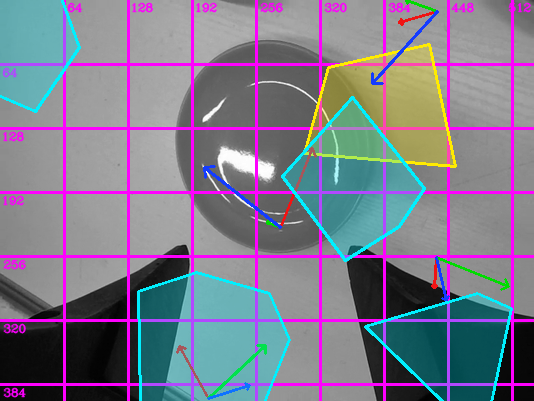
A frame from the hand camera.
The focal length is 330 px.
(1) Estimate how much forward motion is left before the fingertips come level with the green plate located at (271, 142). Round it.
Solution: 4 in.
